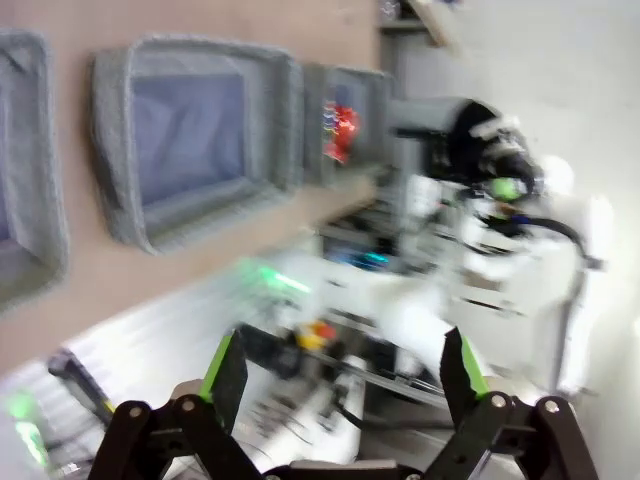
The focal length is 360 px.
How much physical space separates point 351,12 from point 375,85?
190 mm

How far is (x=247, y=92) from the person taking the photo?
509 millimetres

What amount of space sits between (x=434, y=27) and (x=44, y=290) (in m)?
2.014

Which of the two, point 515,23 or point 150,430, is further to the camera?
point 515,23

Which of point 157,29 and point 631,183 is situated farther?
point 631,183

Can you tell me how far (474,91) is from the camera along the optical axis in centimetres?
303.4

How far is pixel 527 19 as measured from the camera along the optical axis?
8.260ft

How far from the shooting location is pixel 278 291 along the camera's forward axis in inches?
35.49

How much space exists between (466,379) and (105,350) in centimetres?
60.8

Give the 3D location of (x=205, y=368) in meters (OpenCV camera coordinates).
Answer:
(-0.263, 0.274, 0.750)

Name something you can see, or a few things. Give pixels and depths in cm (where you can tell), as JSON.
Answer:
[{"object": "red can", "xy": [339, 129]}, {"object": "basket wall", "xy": [111, 150], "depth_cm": 29.7}]

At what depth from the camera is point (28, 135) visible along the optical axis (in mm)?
250

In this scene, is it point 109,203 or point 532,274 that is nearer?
point 109,203

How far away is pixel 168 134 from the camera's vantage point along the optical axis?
0.413 metres

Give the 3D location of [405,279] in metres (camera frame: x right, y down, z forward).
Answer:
(0.189, 0.077, 0.821)

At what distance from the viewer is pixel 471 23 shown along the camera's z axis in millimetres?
2826

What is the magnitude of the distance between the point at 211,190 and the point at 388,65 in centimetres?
343.6

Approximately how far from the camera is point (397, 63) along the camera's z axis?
3.364 meters
